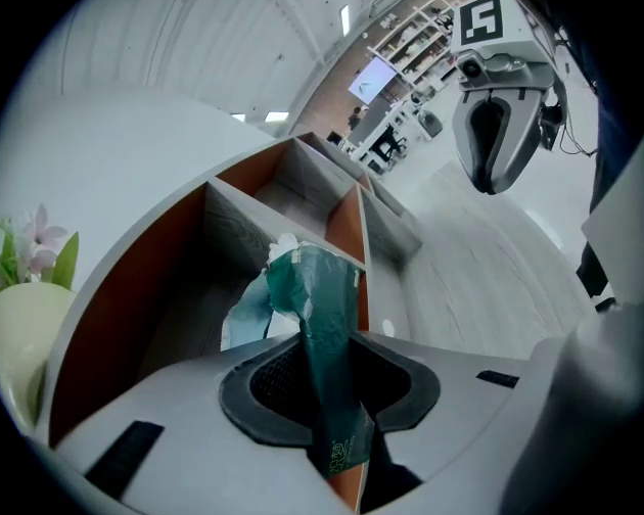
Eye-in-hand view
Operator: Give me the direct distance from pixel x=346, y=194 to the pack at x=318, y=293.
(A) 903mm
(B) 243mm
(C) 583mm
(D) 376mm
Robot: (D)
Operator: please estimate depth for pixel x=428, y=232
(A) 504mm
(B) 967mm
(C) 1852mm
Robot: (A)
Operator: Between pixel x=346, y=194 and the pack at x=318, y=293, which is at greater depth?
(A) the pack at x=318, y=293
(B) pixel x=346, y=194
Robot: (B)
